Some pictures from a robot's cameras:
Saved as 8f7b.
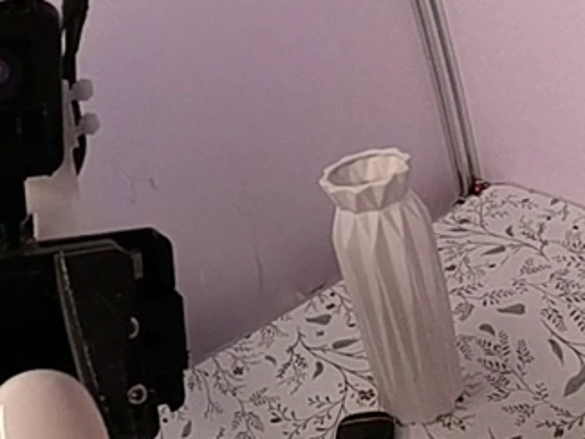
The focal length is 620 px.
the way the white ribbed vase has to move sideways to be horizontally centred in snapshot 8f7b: left.
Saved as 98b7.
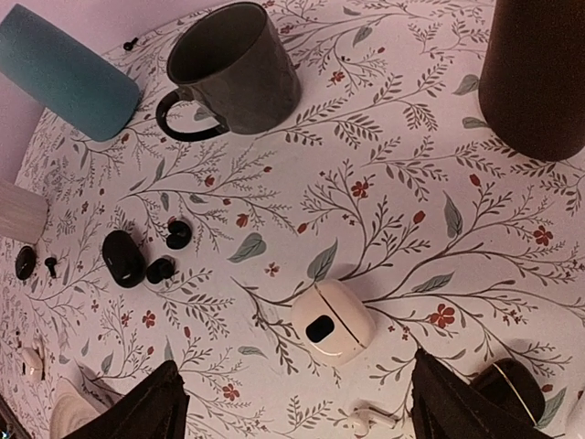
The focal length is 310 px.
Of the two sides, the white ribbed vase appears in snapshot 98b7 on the left.
